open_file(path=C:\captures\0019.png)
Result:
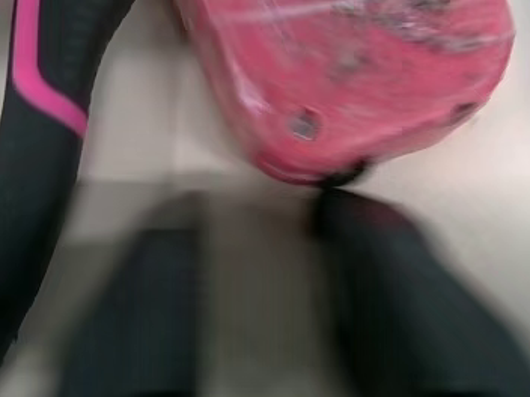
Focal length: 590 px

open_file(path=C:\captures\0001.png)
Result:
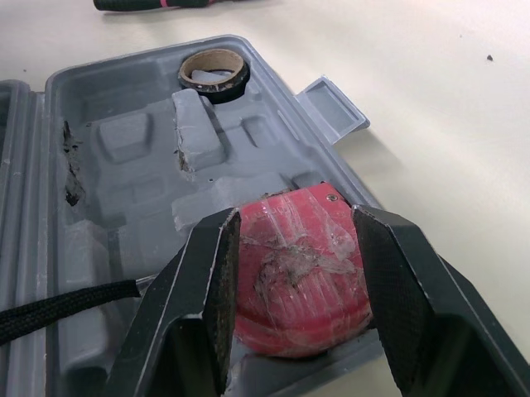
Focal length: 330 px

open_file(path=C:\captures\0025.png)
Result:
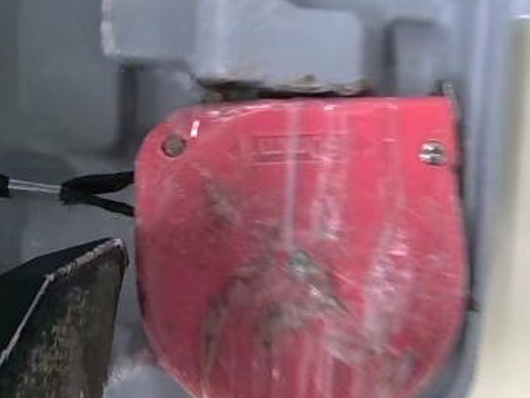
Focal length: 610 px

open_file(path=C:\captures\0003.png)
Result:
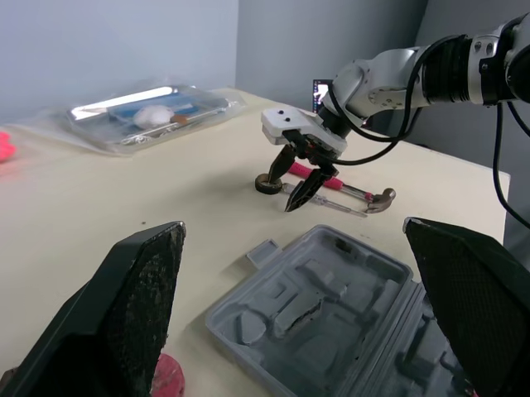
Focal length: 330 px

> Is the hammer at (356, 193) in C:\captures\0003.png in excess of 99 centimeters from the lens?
No.
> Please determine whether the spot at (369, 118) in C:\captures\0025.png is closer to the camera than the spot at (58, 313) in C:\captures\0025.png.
No.
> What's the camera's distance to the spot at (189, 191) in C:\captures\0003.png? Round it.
Close to 44 centimeters.
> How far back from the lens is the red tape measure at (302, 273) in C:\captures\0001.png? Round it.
The camera is 10 centimeters from the red tape measure at (302, 273) in C:\captures\0001.png.
